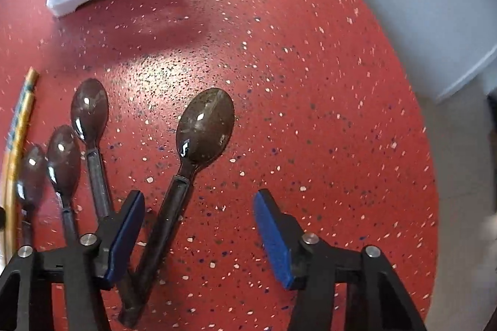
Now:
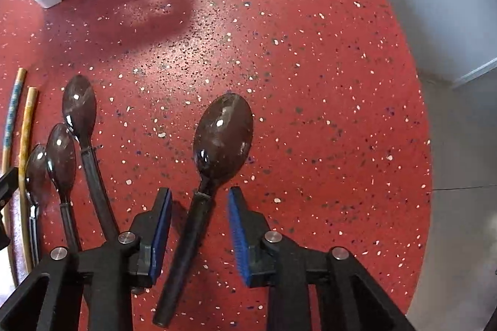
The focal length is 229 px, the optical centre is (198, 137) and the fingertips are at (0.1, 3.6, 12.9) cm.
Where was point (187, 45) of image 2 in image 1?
[207, 52]
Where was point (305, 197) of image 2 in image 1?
[327, 184]
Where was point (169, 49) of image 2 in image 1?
[190, 54]
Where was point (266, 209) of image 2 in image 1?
[294, 196]
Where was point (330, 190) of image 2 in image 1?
[347, 176]
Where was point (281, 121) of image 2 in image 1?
[298, 115]
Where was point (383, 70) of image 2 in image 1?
[377, 72]
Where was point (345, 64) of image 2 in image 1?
[345, 68]
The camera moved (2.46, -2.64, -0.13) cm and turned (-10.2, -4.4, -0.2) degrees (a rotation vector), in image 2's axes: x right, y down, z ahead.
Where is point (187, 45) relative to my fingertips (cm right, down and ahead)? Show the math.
Match in image 1: (207, 52)
Lens distortion: small
With the camera's turn undone = (207, 52) rotated by (10.2, 4.4, 0.2) degrees = (227, 1)
Disparity in y = 1 - 45 = -44 px
Pixels from centre = 1 - 137 = -136 px
Depth = (focal length · move down - pixels from centre · move ahead) / disparity = (229 · (-2.64) - (-136) · (-0.13)) / (-44) = (-604.56 - 17.68) / (-44) = -622.24 / (-44) = 14.1 cm
Right of the camera ≈ -0.7 cm
Down from the camera ≈ -6.0 cm
From the fingertips = (right, down, depth) - fingertips = (-0.7, -6.0, 14.1) - (0.1, 3.6, 12.9) = (-0.8, -9.6, 1.2) cm
Would closing now pinch that exact spot? no
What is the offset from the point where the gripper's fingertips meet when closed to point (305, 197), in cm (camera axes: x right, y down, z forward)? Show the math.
Match in image 1: (327, 184)
Lens distortion: significant, but it mostly cancels in the depth
With the camera's turn undone = (327, 184) rotated by (10.2, 4.4, 0.2) degrees = (348, 144)
Disparity in y = 144 - 197 = -53 px
Pixels from centre = 144 - 137 = 7 px
Depth = (focal length · move down - pixels from centre · move ahead) / disparity = (229 · (-2.64) - 7 · (-0.13)) / (-53) = (-604.56 - (-0.91)) / (-53) = -603.65 / (-53) = 11.4 cm
Right of the camera ≈ 6.0 cm
Down from the camera ≈ 3.3 cm
From the fingertips = (right, down, depth) - fingertips = (6.0, 3.3, 11.4) - (0.1, 3.6, 12.9) = (5.9, -0.3, -1.5) cm
Would closing now pinch that exact spot? no
